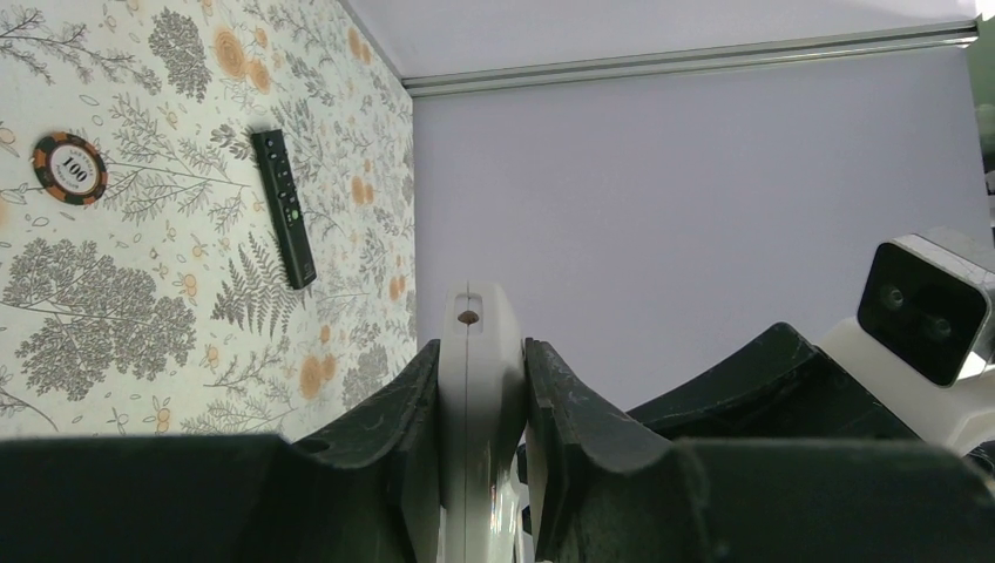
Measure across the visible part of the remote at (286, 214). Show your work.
Physical span ≈ 15.0 cm
Edges: (265, 132), (305, 285)
Span in the image = sqrt((305 - 265)^2 + (285 - 132)^2) = 158 px
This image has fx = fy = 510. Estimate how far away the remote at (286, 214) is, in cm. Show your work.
Depth = focal length * physical span / span in the image = 510 * 15.0 / 158 = 48.4 cm
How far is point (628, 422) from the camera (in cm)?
8.5
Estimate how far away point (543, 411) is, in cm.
9.3
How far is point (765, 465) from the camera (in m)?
0.033
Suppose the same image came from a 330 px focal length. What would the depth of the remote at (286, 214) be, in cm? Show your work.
Depth = focal length * physical span / span in the image = 330 * 15.0 / 158 = 31.3 cm
